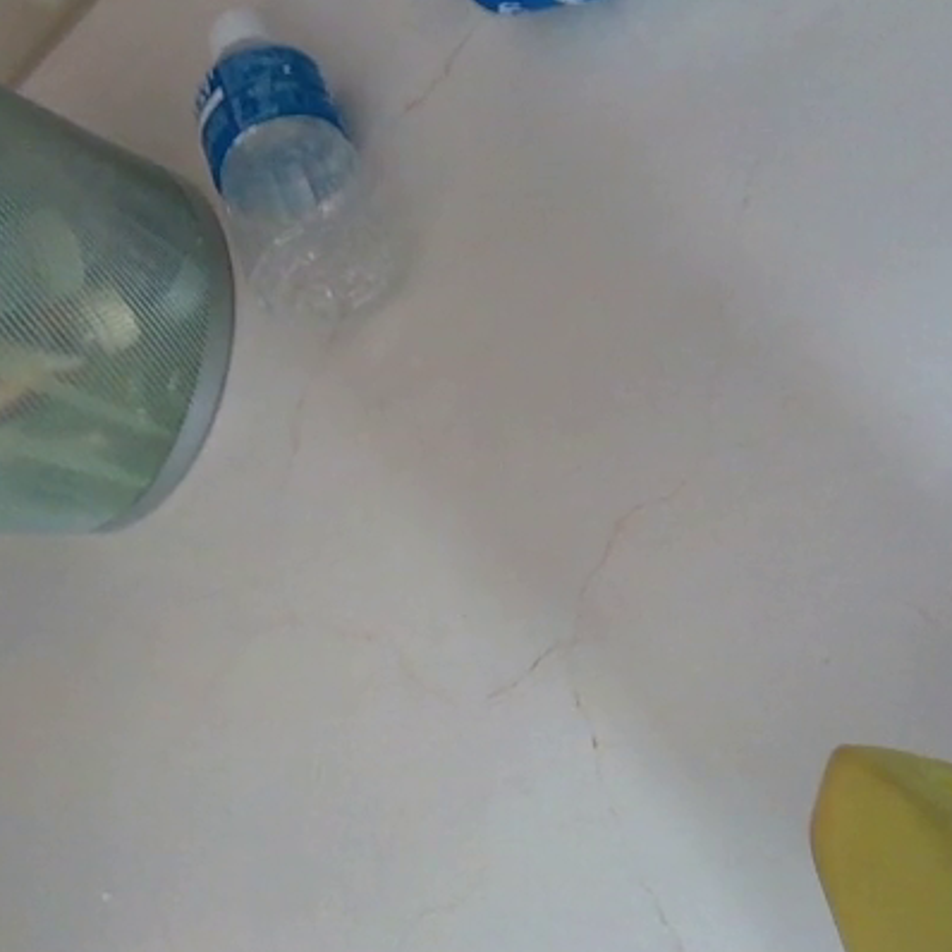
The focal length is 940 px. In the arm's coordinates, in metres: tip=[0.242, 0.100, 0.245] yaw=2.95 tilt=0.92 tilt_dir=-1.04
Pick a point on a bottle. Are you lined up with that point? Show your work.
Bottle: at (285, 163)
Where the gripper would land, going straight down: (881, 677)
Offset right in the picture ≈ -0.202 m
Offset up in the picture ≈ 0.207 m
Picture right, in the arm's axes = (cos(yaw), sin(yaw)) = (cos(2.95), sin(2.95)) = (-0.982, 0.190)
Picture up, in the arm's axes = (-sin(yaw), cos(yaw)) = (-0.190, -0.982)
Move = offset right · picture right + offset up · picture up = -0.202 · (-0.982, 0.190) + 0.207 · (-0.190, -0.982) = (0.159, -0.242) m
New position = tip + move = (0.242, 0.100) + (0.159, -0.242) = (0.401, -0.142) m
Distance to move = √(0.159² + (-0.242)²) = 0.290 m
Lined up (within 0.02 m)? 0.290 ≥ 0.02, so no
